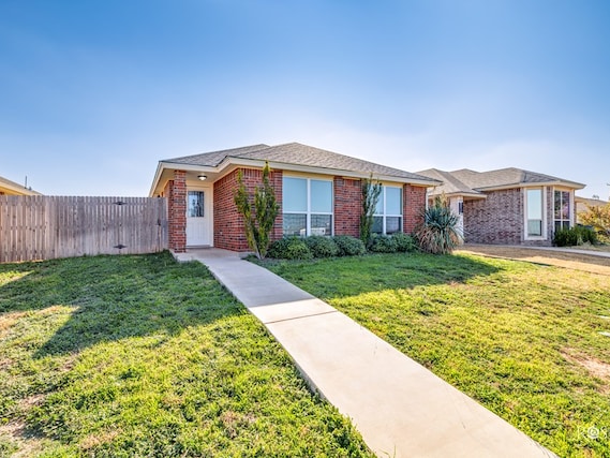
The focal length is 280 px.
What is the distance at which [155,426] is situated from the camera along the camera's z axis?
1.93 m

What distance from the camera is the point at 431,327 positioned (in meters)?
3.95

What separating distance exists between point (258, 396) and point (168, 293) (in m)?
3.38

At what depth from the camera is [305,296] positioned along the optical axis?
16.2ft

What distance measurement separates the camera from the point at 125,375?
8.28ft

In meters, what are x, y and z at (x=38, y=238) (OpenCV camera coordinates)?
(-8.21, 0.29, 8.26)

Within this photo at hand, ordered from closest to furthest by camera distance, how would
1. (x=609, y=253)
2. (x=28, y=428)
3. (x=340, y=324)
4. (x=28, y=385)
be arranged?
(x=28, y=428), (x=28, y=385), (x=340, y=324), (x=609, y=253)

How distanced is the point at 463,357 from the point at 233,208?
773 cm

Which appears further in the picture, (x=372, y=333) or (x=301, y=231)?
(x=301, y=231)

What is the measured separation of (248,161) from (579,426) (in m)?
8.13

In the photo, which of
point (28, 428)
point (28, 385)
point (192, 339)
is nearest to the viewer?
point (28, 428)

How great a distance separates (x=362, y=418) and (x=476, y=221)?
20.0 metres

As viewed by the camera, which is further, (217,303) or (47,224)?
(47,224)

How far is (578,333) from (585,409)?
2.25 meters

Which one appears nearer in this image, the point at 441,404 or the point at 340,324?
the point at 441,404

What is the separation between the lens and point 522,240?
16827 millimetres

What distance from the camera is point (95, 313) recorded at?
401cm

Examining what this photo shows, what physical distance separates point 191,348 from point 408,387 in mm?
2225

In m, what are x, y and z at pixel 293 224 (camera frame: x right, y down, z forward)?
(-0.43, -0.15, 9.71)

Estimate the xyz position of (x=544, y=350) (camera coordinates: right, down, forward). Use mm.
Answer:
(2835, 1440, 3499)

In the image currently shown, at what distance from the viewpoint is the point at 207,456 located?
1.71 meters

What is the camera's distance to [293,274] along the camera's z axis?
21.4 feet

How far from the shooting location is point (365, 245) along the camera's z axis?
10.6 m
